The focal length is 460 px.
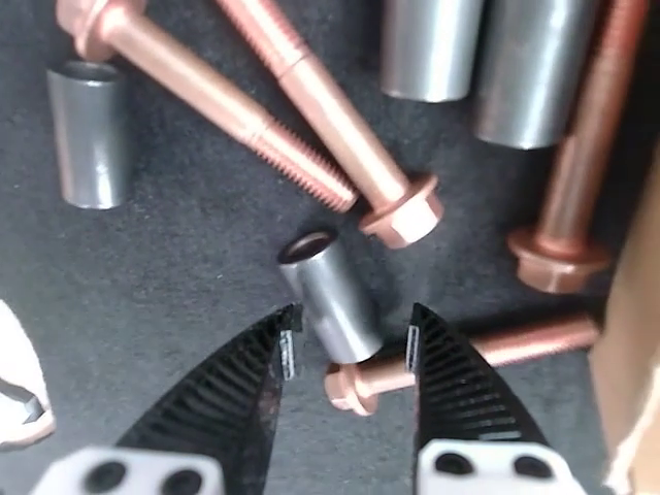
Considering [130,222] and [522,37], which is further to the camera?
[130,222]

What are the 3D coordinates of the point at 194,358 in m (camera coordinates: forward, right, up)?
(0.177, -0.056, -0.042)

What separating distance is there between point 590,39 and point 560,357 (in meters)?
0.088

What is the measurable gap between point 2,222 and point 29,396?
0.343ft

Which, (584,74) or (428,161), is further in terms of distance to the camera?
(428,161)

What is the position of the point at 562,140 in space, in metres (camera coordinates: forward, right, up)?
(0.099, 0.047, 0.023)

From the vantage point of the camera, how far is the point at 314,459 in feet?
0.625

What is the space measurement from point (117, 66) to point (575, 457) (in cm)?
18.2

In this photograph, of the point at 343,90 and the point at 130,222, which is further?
the point at 130,222

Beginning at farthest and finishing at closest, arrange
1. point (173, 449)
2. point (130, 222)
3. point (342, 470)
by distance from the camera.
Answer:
point (342, 470)
point (130, 222)
point (173, 449)

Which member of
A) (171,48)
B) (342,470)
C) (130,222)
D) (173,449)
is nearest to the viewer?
(173,449)

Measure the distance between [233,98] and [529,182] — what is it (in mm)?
73

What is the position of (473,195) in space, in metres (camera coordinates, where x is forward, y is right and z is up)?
(0.117, 0.033, 0.013)

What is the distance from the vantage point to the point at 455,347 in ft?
0.352

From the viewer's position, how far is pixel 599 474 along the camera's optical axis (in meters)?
0.155

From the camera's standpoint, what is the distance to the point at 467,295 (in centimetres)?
13.3

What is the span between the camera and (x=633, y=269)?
108 millimetres

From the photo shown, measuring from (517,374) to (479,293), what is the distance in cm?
3.2

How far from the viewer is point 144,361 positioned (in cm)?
18.6

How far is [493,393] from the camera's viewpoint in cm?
9.2

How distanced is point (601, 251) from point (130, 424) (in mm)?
204

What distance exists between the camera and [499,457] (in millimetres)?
77

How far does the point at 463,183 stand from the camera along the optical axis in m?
0.116
